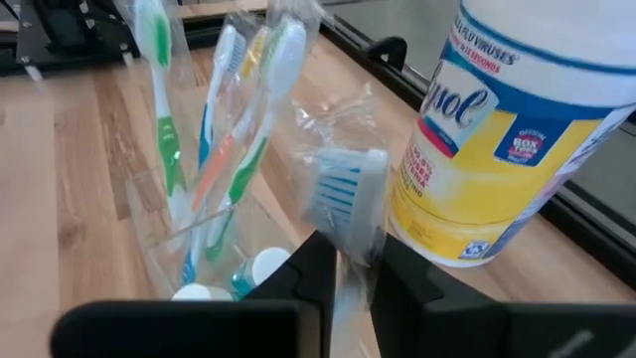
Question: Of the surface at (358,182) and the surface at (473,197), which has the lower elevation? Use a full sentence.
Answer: Of the surface at (358,182) and the surface at (473,197), the surface at (473,197) is lower.

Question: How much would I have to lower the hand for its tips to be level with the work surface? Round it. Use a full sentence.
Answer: To bring its tips level with the work surface, the hand must descend 15 cm.

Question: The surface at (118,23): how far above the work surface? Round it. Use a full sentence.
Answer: Relative to the work surface, the height of the surface at (118,23) is 4 cm.

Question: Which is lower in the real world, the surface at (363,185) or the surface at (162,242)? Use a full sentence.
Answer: The one that's lower is the surface at (162,242).

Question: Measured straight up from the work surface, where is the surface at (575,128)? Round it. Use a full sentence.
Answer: Relative to the work surface, the height of the surface at (575,128) is 15 cm.

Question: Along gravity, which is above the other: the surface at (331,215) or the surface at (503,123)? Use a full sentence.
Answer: The one that's higher is the surface at (331,215).

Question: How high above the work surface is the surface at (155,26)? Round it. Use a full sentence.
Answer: Measured up from the work surface, the surface at (155,26) is at 18 cm.

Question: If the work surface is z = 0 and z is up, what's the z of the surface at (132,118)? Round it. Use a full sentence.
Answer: Measured up from the work surface, the surface at (132,118) is at 0 cm.

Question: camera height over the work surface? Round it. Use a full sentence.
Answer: The camera is 24 cm above the work surface.

